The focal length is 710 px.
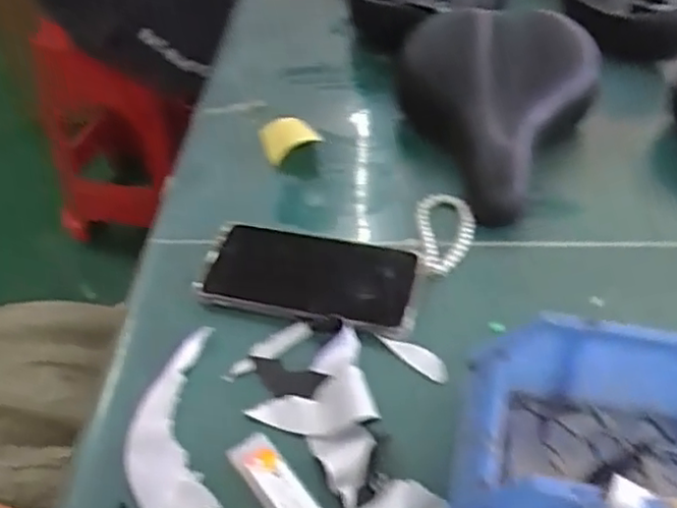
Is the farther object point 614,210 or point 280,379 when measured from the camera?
point 614,210

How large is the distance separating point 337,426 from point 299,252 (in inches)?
6.30

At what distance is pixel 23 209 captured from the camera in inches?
71.96

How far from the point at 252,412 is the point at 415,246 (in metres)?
0.195

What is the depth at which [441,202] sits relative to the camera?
625 mm

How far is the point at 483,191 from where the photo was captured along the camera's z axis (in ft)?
1.984

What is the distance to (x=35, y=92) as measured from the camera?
1582 mm

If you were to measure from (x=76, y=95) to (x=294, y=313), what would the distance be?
1198 millimetres

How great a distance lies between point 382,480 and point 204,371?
15.3cm

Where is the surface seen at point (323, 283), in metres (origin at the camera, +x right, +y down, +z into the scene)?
(-0.012, 0.023, 0.544)

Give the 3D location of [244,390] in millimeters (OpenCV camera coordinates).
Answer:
(-64, 94, 489)

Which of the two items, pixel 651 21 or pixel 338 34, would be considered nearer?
pixel 651 21

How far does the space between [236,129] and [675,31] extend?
0.503 metres

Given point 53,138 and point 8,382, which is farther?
point 53,138

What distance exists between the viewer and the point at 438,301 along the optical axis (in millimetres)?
569

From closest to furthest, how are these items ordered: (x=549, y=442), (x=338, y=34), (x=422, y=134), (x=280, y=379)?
(x=549, y=442) → (x=280, y=379) → (x=422, y=134) → (x=338, y=34)

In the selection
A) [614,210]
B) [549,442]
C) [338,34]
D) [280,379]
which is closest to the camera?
[549,442]

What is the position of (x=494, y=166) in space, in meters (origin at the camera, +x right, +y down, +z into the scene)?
(0.132, -0.074, 0.601)

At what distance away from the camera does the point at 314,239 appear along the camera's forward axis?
576 mm

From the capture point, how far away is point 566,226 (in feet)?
1.993

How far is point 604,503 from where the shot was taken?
33.9 centimetres

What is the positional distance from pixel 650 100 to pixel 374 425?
0.447m

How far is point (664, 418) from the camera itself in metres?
0.456
